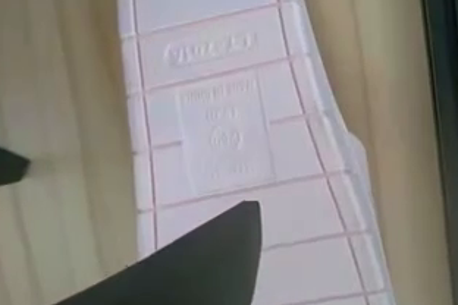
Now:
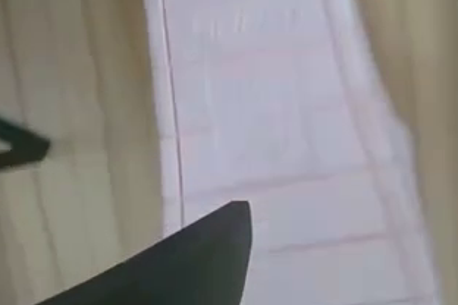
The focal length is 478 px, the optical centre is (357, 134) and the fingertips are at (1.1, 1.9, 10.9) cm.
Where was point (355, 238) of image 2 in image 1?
[311, 239]
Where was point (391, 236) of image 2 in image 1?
[343, 237]
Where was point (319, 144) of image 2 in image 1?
[278, 156]
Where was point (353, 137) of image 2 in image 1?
[308, 149]
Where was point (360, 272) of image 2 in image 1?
[316, 270]
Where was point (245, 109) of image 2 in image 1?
[212, 125]
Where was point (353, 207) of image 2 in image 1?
[309, 212]
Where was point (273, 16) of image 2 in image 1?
[236, 42]
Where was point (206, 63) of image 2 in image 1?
[176, 85]
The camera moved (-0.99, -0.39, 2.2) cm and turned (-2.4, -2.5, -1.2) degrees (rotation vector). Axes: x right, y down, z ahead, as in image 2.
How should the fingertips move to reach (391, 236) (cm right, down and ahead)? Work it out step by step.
In image 1: (343, 237)
Lens distortion: small
With the camera's turn undone = (343, 237) rotated by (2.4, 2.5, 1.2) degrees = (362, 216)
Disparity in x = 362 − 391 = -29 px
Pixels from centre = 362 − 357 = 5 px
Depth = (focal length × move right − pixels from centre × move ahead) ÷ disparity = (478 × (-0.99) − 5 × 2.2) ÷ (-29) = (-473.22 − 11) ÷ (-29) = -484.22 ÷ (-29) = 16.7 cm
Right of the camera = (x − centre x) × depth ÷ focal length = (391 − 357) × 16.7 ÷ 478 = 1.2 cm
Down from the camera = (y − centre y) × depth ÷ focal length = (236 − 134) × 16.7 ÷ 478 = 3.6 cm
Offset = (right, down, depth) − fingertips = (1.2, 3.6, 16.7) − (1.1, 1.9, 10.9) = (0.1, 1.7, 5.8) cm
Between the fingers? no
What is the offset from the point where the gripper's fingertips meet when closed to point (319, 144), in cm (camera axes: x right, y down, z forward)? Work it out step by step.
In image 1: (278, 156)
Lens distortion: small
With the camera's turn undone = (278, 156) rotated by (2.4, 2.5, 1.2) degrees = (299, 134)
Disparity in x = 299 − 319 = -20 px
Pixels from centre = 299 − 357 = -58 px
Depth = (focal length × move right − pixels from centre × move ahead) ÷ disparity = (478 × (-0.99) − (-58) × 2.2) ÷ (-20) = (-473.22 − (-127.6)) ÷ (-20) = -345.62 ÷ (-20) = 17.3 cm
Right of the camera = (x − centre x) × depth ÷ focal length = (319 − 357) × 17.3 ÷ 478 = -1.4 cm
Down from the camera = (y − centre y) × depth ÷ focal length = (144 − 134) × 17.3 ÷ 478 = 0.4 cm
Offset = (right, down, depth) − fingertips = (-1.4, 0.4, 17.3) − (1.1, 1.9, 10.9) = (-2.5, -1.5, 6.4) cm
Between the fingers? no
